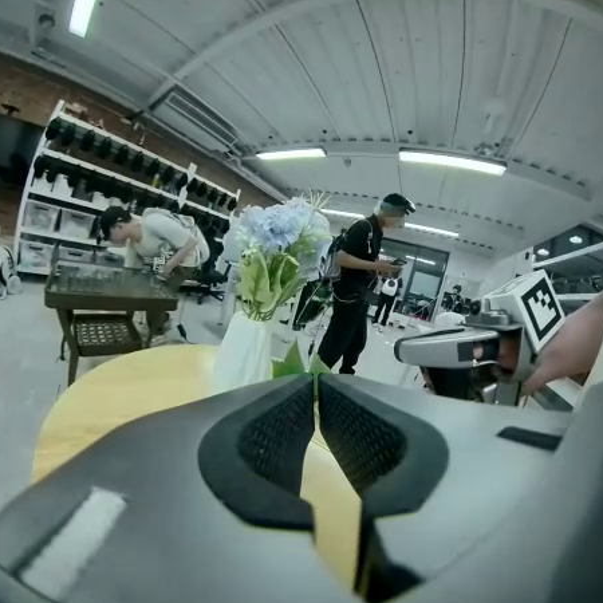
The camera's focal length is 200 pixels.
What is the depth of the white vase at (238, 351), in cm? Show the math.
Physical size ≈ 6.1 cm
Edge pixels: (217, 351), (270, 351)
Size in pixels = 270 - 217 = 53 px
Depth = focal length × physical size / size in pixels = 200 × 6.1 / 53 = 23.0 cm
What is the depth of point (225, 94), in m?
2.050
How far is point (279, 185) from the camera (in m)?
4.779
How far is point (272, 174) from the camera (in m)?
4.436
